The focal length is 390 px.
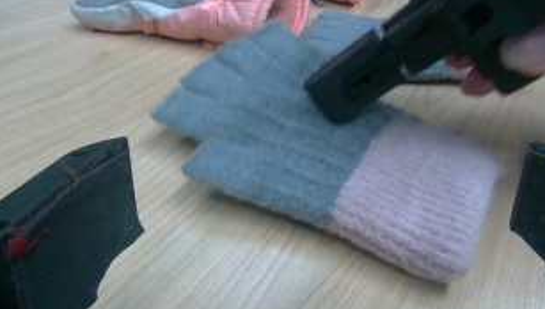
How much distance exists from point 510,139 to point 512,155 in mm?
14

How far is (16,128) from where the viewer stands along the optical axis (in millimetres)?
219

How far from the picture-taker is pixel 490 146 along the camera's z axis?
0.672 ft

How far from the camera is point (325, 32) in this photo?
0.296 m

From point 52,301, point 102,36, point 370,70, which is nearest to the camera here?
point 52,301

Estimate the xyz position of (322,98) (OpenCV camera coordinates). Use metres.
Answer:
(0.023, -0.026, 0.175)

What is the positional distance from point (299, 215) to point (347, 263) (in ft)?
0.086

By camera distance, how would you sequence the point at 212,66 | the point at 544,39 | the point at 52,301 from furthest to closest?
the point at 212,66 → the point at 544,39 → the point at 52,301

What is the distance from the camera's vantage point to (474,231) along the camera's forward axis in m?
0.139

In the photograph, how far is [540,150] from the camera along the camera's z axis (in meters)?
0.078

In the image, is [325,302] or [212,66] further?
[212,66]

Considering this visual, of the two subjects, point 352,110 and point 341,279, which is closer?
point 341,279

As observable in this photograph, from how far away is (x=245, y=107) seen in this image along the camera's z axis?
192 millimetres

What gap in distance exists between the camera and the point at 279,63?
211 mm

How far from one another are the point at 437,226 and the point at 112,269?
0.402 ft

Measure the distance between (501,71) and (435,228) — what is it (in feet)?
0.218

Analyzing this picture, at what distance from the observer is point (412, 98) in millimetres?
243

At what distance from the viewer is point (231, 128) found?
0.601ft

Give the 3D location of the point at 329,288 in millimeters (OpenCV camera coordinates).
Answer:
(21, 49, 142)

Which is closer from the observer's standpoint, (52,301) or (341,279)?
(52,301)

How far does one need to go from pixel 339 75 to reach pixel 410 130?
45 mm

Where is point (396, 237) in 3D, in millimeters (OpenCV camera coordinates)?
(46, 31, 142)

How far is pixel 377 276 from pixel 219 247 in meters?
0.062
